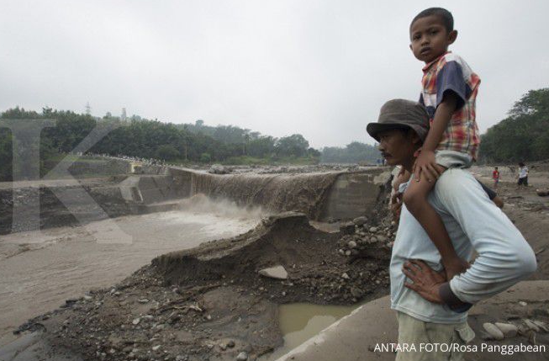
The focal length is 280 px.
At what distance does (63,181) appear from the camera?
68.2ft

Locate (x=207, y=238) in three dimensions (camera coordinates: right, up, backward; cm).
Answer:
(-273, -236, -1151)

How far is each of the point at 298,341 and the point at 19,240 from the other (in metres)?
15.2

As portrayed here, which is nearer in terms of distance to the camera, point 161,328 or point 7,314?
point 161,328

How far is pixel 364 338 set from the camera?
2.77 metres

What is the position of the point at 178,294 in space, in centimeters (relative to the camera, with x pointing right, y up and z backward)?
(-164, -195, -486)

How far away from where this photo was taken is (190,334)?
12.5 feet

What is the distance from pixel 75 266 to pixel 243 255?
708cm

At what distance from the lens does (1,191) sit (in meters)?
14.8

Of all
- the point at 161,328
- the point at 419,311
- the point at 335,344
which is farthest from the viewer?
the point at 161,328

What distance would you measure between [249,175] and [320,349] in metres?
12.1

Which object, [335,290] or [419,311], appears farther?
[335,290]

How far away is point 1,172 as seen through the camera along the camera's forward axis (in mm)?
23745

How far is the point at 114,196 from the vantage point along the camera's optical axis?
1787cm

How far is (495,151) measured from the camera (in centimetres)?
3937

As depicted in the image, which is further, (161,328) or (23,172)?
(23,172)

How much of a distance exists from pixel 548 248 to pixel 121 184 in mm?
20929

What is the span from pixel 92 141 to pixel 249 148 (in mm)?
31133

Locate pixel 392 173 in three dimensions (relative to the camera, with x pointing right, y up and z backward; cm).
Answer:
(340, 19, -820)

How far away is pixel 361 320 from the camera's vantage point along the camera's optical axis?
3095 mm

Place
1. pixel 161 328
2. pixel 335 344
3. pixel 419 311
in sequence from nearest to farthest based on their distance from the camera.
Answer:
pixel 419 311 < pixel 335 344 < pixel 161 328

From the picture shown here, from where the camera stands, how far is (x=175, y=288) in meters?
5.12

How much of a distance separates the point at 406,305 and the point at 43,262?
12.3 meters
